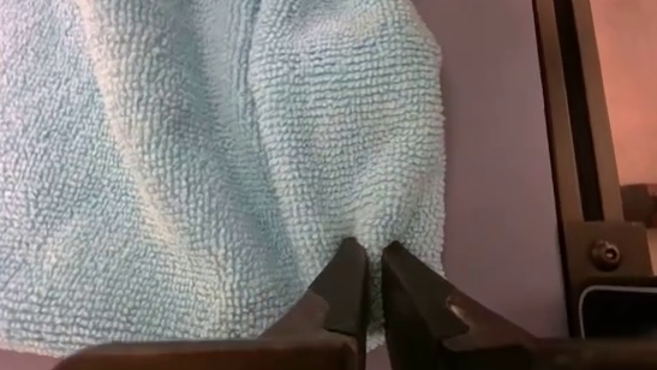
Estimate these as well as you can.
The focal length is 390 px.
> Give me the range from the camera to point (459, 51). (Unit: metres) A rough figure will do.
0.12 metres
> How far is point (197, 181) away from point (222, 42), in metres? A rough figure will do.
0.04 metres
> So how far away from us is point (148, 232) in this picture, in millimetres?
104 millimetres
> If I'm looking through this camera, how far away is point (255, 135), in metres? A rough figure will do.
0.11 metres
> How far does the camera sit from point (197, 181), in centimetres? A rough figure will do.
10 centimetres
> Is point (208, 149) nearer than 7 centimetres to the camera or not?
nope
